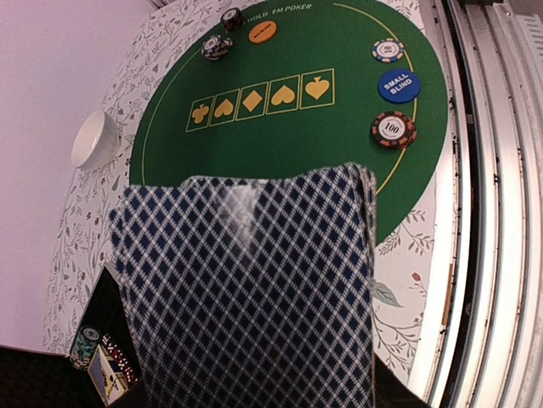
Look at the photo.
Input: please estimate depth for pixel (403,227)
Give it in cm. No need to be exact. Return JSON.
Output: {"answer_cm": 24}
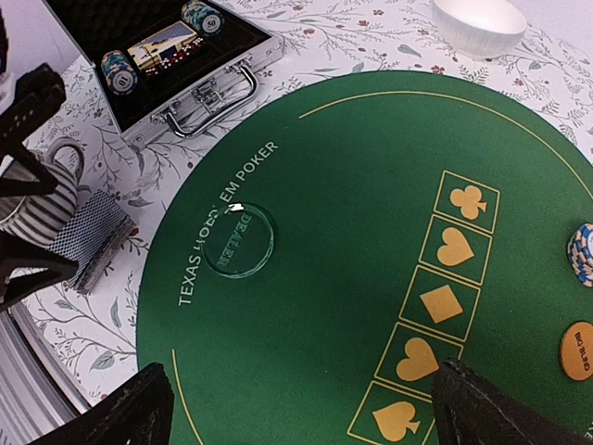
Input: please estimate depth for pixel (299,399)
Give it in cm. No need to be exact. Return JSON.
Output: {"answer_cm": 20}
